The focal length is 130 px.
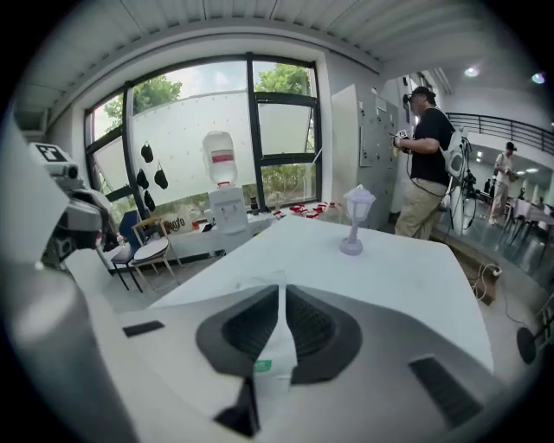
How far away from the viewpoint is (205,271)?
1.075ft

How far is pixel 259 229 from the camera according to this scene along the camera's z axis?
5.306 ft

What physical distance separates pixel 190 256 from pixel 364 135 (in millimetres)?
2461

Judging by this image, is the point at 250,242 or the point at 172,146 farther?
the point at 172,146

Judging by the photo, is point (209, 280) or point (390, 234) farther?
point (390, 234)

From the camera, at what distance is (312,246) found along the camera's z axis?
408 mm

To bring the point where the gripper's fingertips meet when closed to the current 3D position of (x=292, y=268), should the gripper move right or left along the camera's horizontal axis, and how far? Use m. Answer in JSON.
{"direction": "right", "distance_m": 0.035}

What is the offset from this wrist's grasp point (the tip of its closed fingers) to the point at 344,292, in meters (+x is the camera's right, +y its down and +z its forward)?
(0.144, 0.103, 0.138)

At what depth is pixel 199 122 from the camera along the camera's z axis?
48.01 inches

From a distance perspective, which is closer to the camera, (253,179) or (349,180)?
(349,180)

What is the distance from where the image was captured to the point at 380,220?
5.417ft

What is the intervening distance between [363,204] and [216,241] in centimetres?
155.9

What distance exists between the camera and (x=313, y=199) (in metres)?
2.05

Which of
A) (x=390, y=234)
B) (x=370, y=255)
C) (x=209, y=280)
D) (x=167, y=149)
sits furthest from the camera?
(x=167, y=149)

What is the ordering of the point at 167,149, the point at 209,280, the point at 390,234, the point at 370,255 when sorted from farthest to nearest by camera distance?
the point at 167,149 → the point at 390,234 → the point at 370,255 → the point at 209,280

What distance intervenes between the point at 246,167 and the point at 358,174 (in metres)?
1.35

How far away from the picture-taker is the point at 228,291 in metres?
0.27

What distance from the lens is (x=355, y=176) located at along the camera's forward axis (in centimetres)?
127.1

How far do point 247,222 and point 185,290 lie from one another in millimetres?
992

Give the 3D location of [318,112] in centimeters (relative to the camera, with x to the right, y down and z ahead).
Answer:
(53.1, -153.0, 149.7)

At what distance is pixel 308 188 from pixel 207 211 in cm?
151.5

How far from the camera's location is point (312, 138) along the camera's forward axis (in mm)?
1729

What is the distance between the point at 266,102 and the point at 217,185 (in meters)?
1.27

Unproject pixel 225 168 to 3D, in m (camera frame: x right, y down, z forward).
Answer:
(-0.489, -0.454, 1.047)

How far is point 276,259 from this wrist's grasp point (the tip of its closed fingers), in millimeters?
265

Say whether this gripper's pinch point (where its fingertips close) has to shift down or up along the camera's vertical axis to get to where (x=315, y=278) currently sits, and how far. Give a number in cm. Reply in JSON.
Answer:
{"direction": "down", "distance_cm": 8.6}

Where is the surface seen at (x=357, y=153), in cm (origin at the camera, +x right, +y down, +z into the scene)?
(80.2, -69.8, 116.7)
